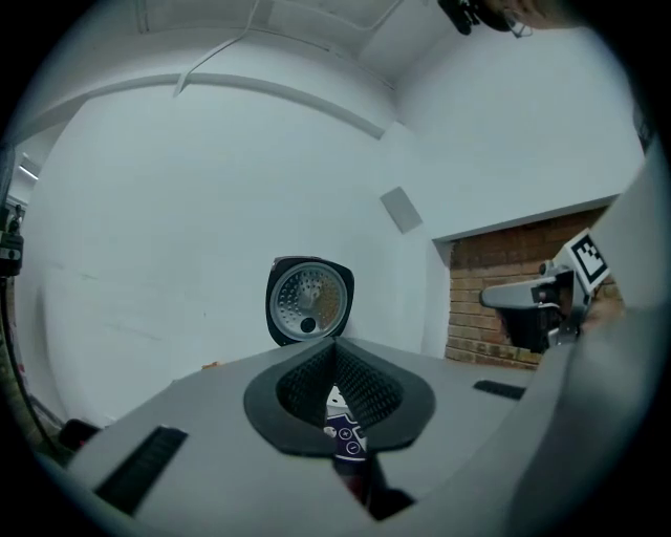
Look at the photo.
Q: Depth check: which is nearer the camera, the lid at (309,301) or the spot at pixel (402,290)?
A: The lid at (309,301).
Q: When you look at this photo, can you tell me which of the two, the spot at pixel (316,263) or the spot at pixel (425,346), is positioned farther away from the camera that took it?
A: The spot at pixel (425,346).
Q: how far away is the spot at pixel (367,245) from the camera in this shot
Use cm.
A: 72.4 cm.
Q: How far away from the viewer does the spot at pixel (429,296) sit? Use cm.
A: 65.7 cm.
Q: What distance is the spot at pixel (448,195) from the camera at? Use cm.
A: 63.0 cm.
